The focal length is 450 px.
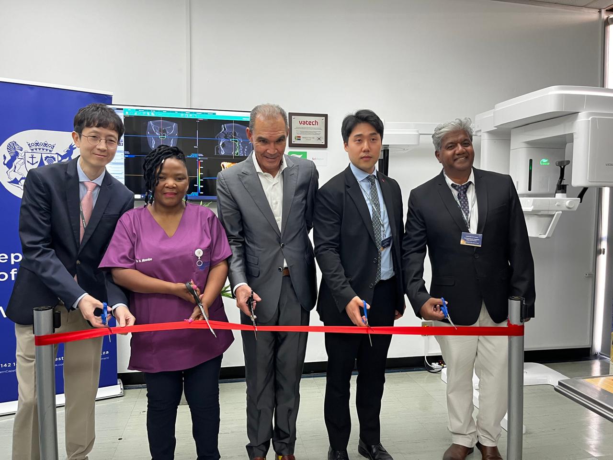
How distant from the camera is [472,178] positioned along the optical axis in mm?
2244

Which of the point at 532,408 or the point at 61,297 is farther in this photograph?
the point at 532,408

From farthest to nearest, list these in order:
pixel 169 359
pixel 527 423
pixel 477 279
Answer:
pixel 527 423
pixel 477 279
pixel 169 359

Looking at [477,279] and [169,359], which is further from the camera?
[477,279]

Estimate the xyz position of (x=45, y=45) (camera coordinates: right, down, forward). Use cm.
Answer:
(-181, -128, 312)

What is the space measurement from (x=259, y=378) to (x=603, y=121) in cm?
240

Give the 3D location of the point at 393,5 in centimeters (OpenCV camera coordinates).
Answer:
(69, -177, 354)

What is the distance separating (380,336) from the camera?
219 cm

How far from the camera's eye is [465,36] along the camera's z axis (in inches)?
145

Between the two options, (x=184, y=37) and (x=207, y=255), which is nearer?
(x=207, y=255)

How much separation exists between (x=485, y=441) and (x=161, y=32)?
3.33 m

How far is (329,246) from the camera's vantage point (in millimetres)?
2113

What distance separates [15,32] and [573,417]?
449cm

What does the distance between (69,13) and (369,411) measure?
3.25 metres

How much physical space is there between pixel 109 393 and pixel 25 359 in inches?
50.8

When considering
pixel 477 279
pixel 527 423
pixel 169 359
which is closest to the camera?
pixel 169 359

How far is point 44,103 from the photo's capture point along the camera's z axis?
282cm

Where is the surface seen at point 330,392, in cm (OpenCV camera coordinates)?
(12, 79, 220)

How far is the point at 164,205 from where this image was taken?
186cm

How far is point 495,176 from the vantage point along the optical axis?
2240 millimetres

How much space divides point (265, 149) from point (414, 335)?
240 centimetres

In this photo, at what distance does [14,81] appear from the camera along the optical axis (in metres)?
2.74

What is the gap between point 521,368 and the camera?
1837 mm
